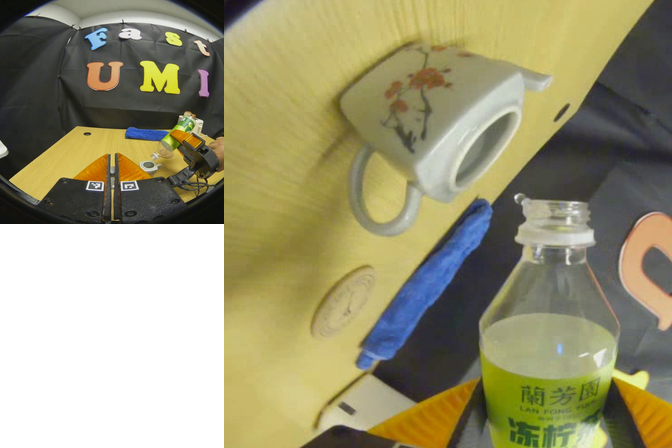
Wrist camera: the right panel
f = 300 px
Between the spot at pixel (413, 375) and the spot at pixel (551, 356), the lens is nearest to the spot at pixel (551, 356).
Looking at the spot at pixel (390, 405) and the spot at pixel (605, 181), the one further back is the spot at pixel (605, 181).
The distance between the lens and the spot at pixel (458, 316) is 61.0 cm.
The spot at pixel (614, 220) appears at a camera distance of 68.4 cm.
